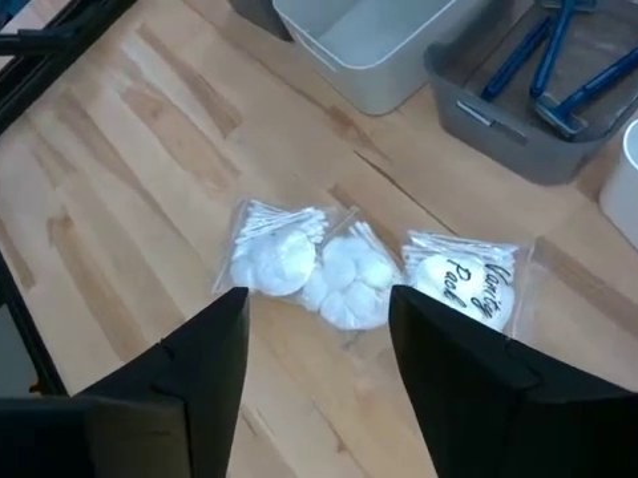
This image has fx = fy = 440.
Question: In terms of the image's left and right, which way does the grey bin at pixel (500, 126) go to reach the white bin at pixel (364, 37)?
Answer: left

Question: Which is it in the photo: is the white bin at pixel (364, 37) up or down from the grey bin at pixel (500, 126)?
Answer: up

